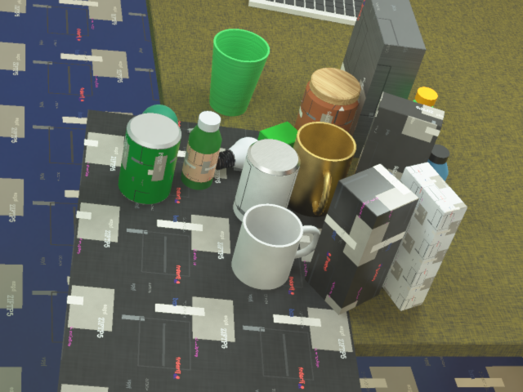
Along the camera's viewing axis, the box at (382, 58) is 4.8ft out.
Along the camera's viewing axis, the surface at (384, 238) is 4.2ft out.
Along the camera's viewing axis, the mug at (318, 170) is 4.6ft out.
Along the camera's viewing axis, the surface at (448, 143) is 5.5ft out.
